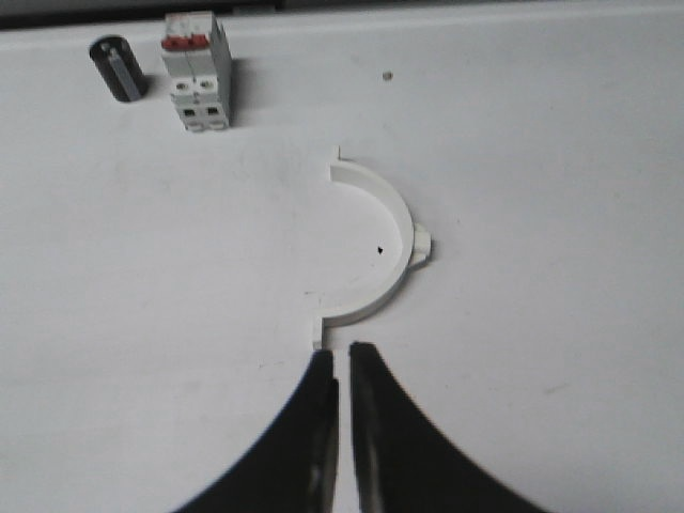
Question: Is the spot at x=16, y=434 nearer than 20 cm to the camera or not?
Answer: Nope

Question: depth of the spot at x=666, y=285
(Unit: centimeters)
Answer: 34.4 cm

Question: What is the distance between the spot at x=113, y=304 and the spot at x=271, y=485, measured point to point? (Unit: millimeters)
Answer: 313 mm

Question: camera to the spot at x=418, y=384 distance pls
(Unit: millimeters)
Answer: 318 mm

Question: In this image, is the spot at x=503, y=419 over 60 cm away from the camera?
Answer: Nope

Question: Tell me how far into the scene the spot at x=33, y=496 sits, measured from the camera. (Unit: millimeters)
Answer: 294 mm

